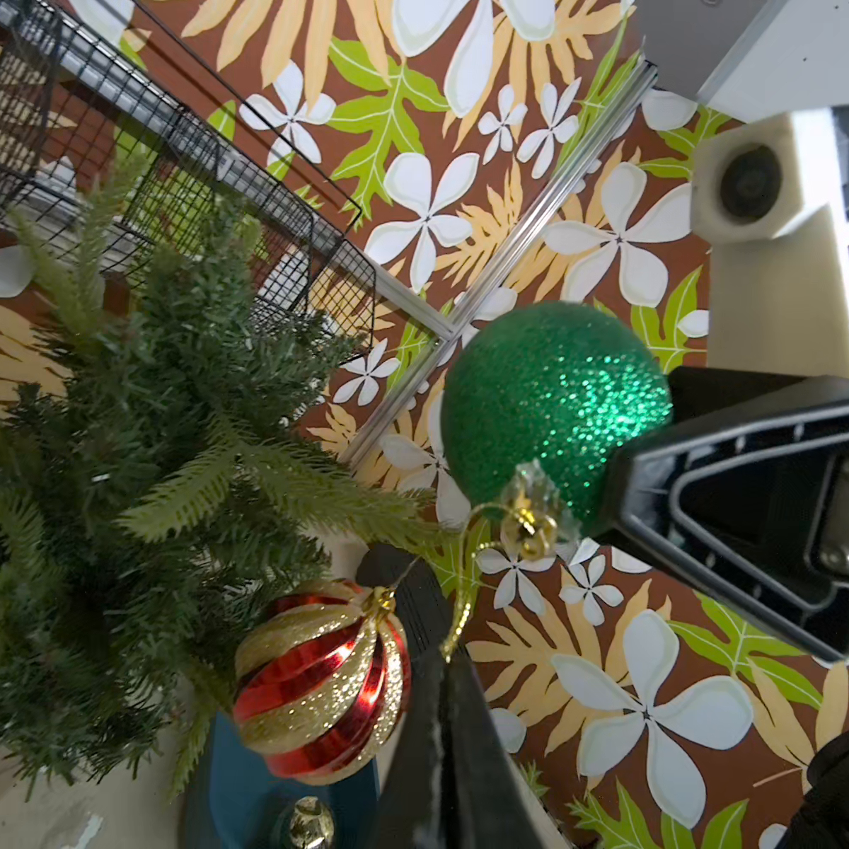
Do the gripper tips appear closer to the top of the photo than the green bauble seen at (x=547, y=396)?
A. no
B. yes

A

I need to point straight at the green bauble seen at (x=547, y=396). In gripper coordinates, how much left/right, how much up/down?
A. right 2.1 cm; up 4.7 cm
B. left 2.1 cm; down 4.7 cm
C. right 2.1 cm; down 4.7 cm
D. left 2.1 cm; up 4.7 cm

A

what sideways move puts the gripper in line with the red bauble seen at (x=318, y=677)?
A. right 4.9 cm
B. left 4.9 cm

B

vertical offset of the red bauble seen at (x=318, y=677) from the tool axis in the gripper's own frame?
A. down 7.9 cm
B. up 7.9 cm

A

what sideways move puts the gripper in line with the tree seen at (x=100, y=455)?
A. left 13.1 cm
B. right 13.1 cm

A

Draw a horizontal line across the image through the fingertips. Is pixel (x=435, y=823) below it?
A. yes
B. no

A

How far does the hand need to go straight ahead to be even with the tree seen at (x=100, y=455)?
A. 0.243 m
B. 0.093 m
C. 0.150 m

B

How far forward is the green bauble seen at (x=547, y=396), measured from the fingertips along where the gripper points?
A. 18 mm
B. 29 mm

B

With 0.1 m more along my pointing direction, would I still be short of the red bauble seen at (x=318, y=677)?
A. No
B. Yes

A

